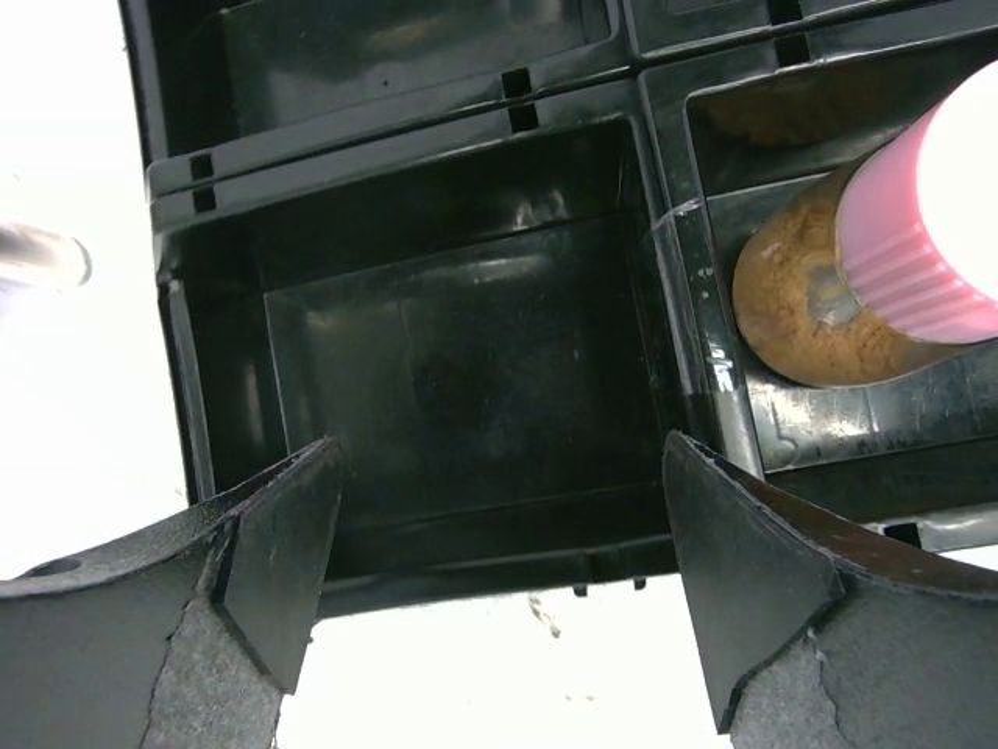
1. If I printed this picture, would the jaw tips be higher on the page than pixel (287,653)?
Yes
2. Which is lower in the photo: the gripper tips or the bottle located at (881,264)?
The gripper tips
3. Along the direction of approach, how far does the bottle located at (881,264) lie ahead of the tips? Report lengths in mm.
12 millimeters
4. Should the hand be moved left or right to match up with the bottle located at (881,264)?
Right
